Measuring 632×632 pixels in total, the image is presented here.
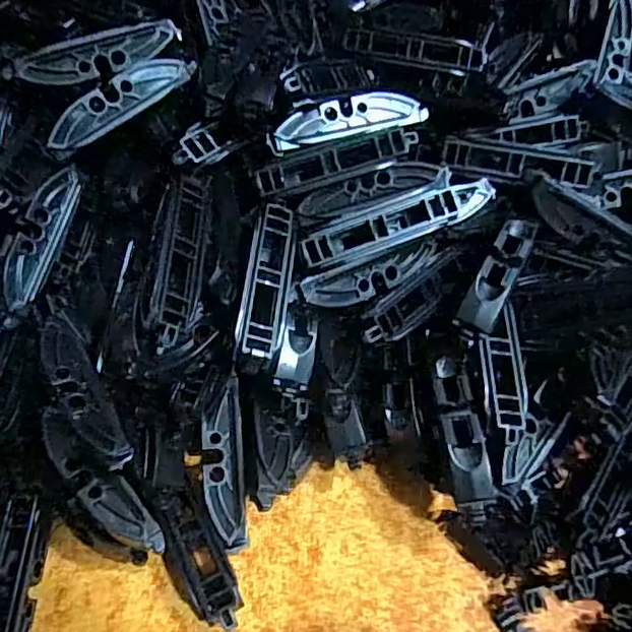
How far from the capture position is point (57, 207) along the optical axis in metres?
0.273

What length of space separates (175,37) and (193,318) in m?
0.143

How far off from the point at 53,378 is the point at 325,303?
0.122 m

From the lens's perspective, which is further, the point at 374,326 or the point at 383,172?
the point at 383,172

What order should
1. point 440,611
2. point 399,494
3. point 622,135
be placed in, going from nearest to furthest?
point 440,611
point 399,494
point 622,135

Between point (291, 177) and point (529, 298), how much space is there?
5.07 inches

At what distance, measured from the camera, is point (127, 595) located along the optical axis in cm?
25.1

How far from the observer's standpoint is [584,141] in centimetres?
31.0

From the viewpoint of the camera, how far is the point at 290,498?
0.273 m

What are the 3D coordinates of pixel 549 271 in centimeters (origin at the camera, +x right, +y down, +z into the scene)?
(11.5, -2.2, 28.5)

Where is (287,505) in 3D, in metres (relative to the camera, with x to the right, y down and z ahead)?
(-0.014, 0.089, 0.272)

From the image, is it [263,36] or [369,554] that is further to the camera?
[263,36]

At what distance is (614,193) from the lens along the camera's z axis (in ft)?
1.016

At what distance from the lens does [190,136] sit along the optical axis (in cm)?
26.7

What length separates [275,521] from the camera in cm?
26.7

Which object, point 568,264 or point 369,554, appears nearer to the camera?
point 369,554

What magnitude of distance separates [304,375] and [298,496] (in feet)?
0.203

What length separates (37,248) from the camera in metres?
0.265

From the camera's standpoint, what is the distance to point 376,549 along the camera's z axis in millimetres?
256

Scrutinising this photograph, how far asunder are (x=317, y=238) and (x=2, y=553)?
19.0 centimetres

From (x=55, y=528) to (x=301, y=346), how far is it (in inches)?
5.59

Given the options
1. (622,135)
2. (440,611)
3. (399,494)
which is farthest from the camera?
(622,135)

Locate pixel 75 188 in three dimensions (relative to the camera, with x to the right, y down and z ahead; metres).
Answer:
(-0.115, -0.061, 0.278)
